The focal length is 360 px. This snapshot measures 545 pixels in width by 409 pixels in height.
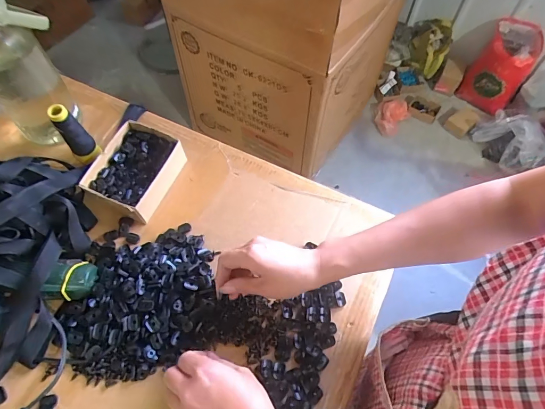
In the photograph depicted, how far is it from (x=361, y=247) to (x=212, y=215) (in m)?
0.25

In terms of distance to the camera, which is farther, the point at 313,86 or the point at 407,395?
the point at 313,86

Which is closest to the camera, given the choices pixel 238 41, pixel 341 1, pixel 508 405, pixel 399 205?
pixel 508 405

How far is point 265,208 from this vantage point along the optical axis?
55.1 centimetres

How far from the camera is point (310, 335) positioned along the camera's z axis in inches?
17.66

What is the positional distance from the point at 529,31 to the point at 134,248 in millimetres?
1945

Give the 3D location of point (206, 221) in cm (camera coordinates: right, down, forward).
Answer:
(-10.0, 2.5, 54.1)

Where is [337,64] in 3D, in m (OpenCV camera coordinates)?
(0.188, -0.406, 1.045)

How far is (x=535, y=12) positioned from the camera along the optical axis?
5.213 ft

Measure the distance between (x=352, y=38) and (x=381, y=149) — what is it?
2.280 feet

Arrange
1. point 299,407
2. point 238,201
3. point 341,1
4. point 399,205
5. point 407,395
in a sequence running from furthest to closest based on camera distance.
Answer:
point 399,205 → point 341,1 → point 238,201 → point 299,407 → point 407,395

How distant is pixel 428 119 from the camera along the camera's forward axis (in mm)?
1754

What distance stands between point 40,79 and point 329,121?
1.06 m

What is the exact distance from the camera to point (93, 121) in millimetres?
617

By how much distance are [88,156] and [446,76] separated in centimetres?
184.2

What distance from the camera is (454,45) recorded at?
1794 millimetres

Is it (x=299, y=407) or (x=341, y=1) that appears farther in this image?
(x=341, y=1)

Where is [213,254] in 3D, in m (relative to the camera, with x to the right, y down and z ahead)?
(-0.083, 0.071, 0.509)

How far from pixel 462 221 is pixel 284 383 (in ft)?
0.89

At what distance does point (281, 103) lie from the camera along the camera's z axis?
1.21 meters

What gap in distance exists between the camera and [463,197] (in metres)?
0.38

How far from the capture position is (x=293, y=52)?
39.08 inches

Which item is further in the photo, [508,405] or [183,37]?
[183,37]
